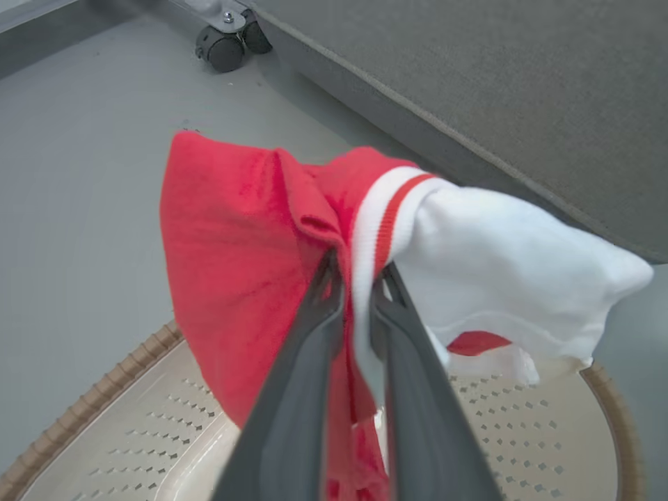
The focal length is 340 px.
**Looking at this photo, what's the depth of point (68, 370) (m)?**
Close to 0.322 m.

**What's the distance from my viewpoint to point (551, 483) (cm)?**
Point (551, 483) sits about 19.5 cm away.

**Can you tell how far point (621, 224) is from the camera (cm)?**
Approximately 27.0 cm.

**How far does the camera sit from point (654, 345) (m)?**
0.393 m.

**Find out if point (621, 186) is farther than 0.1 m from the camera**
Yep.

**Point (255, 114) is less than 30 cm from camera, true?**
Nope.

